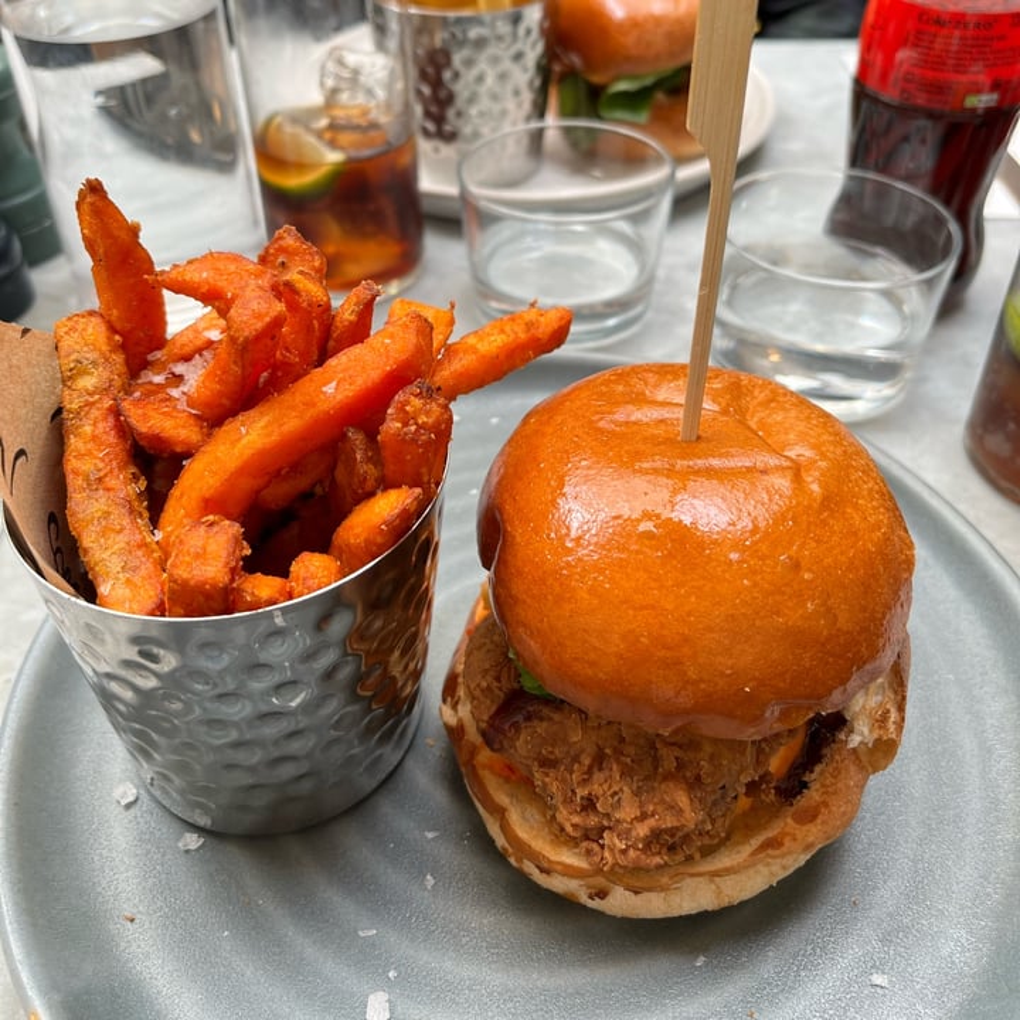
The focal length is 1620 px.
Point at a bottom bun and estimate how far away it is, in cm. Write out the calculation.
Pixel: (709, 873)
Endpoints: (488, 826), (891, 758)
Size in pixels = √((891 - 488)² + (826 - 758)²) = 409 px
True size ≈ 9.5 cm
Depth = focal length × true size / size in pixels = 1620 × 9.5 / 409 = 37.6 cm
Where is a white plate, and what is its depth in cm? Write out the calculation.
Pixel: (684, 172)
Endpoints: (424, 203), (772, 118)
Size in pixels = √((772 - 424)² + (203 - 118)²) = 358 px
True size ≈ 14.5 cm
Depth = focal length × true size / size in pixels = 1620 × 14.5 / 358 = 65.6 cm
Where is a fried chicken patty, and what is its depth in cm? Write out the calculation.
Pixel: (631, 767)
Endpoints: (478, 721), (792, 798)
Size in pixels = √((792 - 478)² + (798 - 721)²) = 323 px
True size ≈ 7.4 cm
Depth = focal length × true size / size in pixels = 1620 × 7.4 / 323 = 37.1 cm
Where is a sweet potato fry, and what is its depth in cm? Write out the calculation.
Pixel: (105, 471)
Endpoints: (80, 312), (131, 612)
Size in pixels = √((131 - 80)² + (612 - 312)²) = 304 px
True size ≈ 6.5 cm
Depth = focal length × true size / size in pixels = 1620 × 6.5 / 304 = 34.6 cm
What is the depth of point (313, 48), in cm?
57.5
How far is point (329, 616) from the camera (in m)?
0.349
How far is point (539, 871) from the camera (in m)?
0.378
